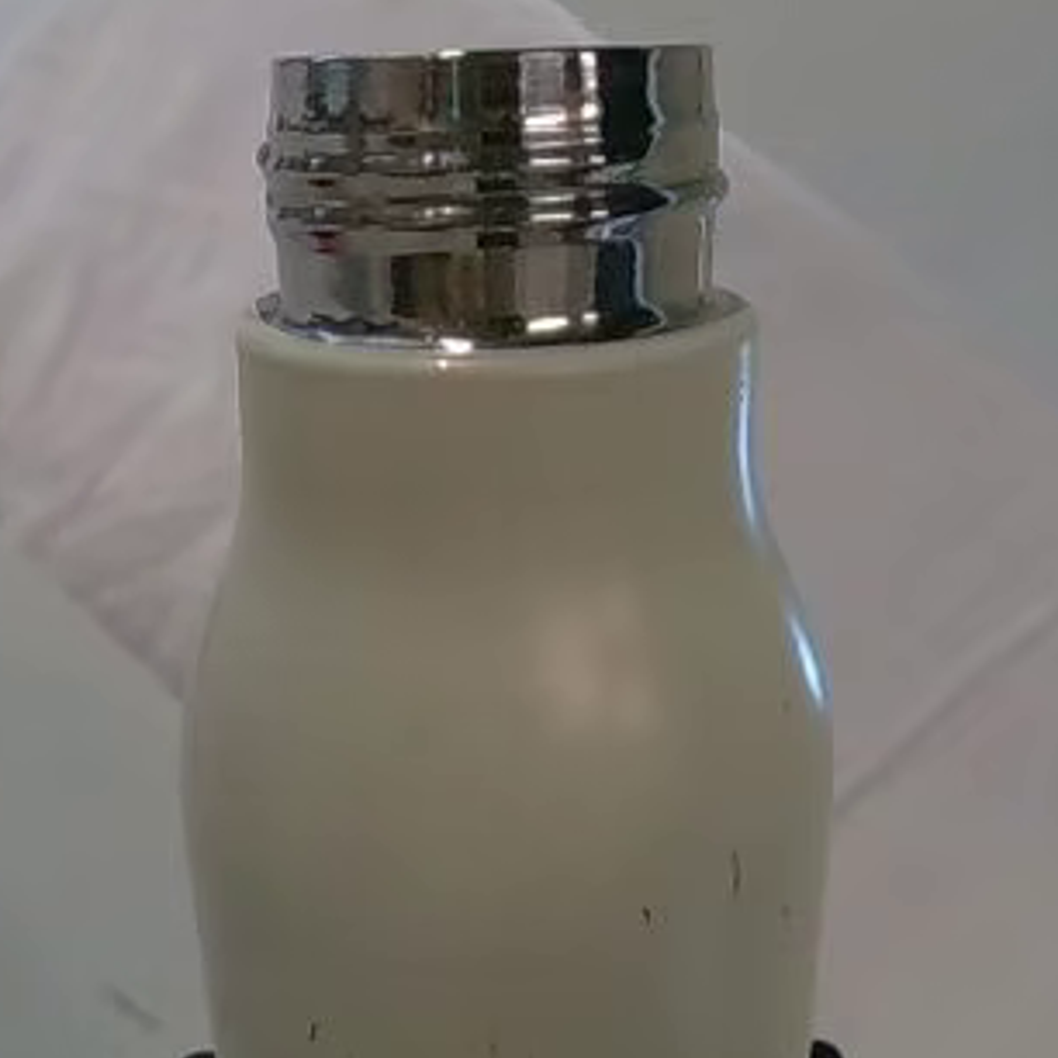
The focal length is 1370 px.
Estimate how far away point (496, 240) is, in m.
0.111
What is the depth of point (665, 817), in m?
0.124
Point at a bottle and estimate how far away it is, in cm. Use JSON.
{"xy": [509, 731], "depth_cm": 12.0}
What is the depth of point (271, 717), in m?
0.129
